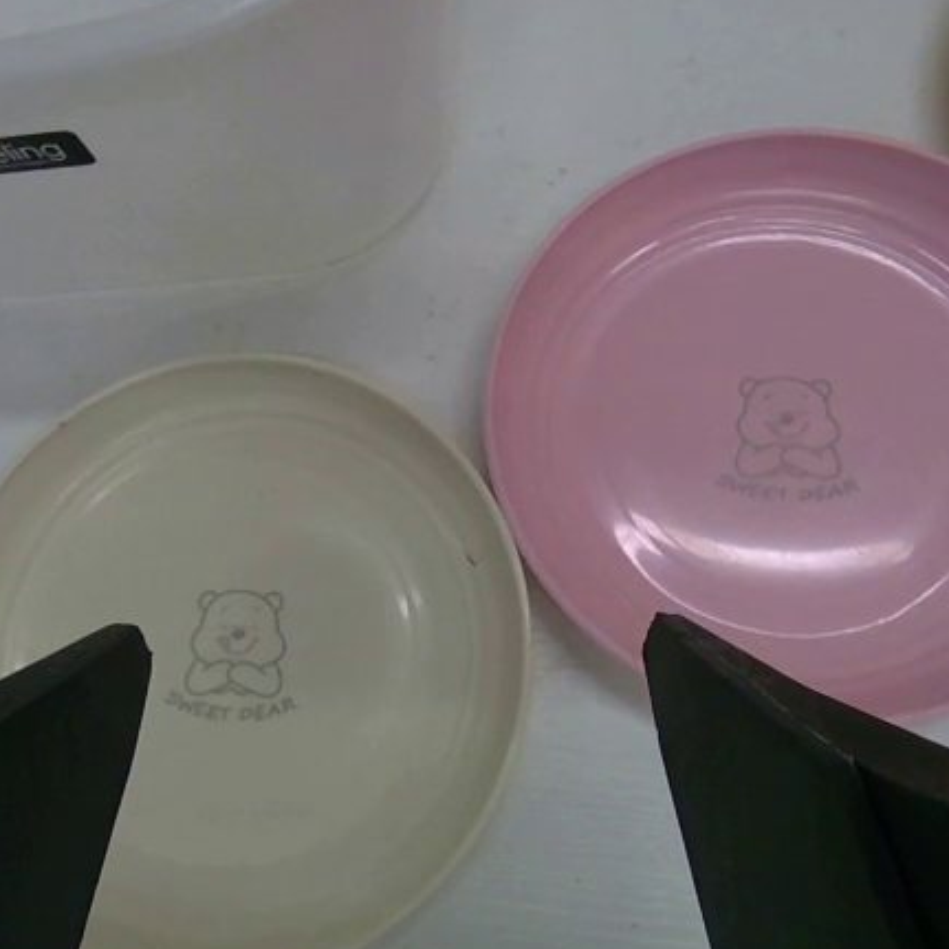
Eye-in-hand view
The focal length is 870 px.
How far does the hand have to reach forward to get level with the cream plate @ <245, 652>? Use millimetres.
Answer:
About 77 mm, forward only.
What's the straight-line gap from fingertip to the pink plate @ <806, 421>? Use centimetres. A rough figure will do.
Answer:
Around 20 cm, I'd say.
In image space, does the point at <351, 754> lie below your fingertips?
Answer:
Yes.
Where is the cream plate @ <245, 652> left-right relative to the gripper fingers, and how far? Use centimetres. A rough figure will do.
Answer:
For the cream plate @ <245, 652>: 6 cm to the left.
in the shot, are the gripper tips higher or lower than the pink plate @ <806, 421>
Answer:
In the shot, the gripper tips appear lower than the pink plate @ <806, 421>.
